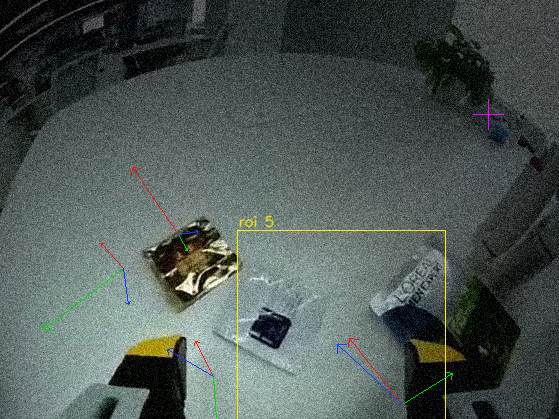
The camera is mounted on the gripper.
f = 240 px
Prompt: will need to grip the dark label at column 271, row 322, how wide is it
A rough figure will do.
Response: 1 inch

